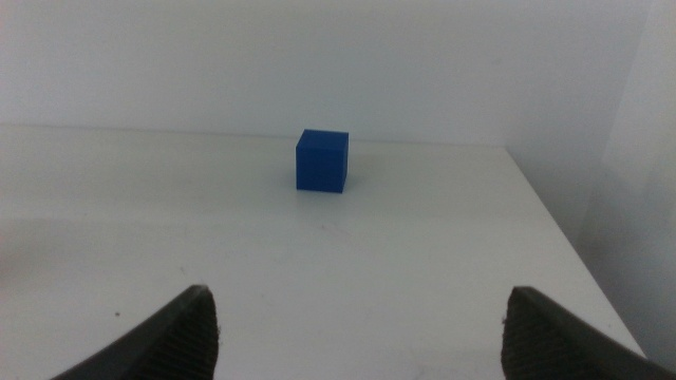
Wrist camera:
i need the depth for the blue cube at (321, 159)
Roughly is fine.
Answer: Maybe 49 cm.
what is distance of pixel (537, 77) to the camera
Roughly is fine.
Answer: Looks like 60 cm.
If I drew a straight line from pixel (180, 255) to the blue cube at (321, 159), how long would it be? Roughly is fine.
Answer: roughly 17 cm
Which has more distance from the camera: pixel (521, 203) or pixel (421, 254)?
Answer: I think pixel (521, 203).
